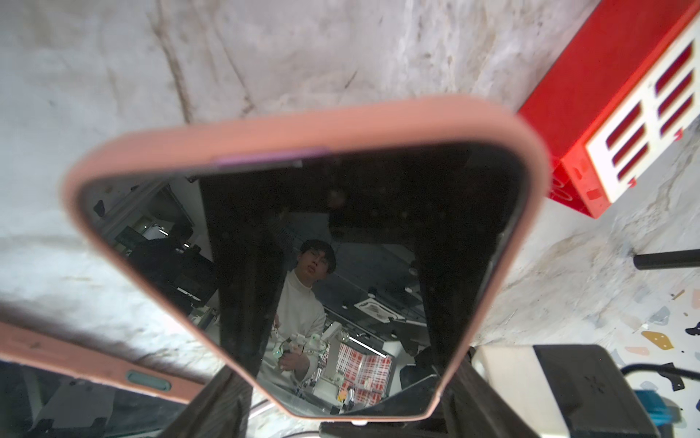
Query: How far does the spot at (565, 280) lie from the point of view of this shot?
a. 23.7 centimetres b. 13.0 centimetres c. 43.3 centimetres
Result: a
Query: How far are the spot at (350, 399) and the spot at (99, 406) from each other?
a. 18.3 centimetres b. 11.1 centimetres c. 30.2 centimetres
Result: b
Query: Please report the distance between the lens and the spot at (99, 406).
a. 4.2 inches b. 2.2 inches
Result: a
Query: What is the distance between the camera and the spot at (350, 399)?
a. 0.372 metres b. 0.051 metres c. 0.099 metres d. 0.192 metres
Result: c
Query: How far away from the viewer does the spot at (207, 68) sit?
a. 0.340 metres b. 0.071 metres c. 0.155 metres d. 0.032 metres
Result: b
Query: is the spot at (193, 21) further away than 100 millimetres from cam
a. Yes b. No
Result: b
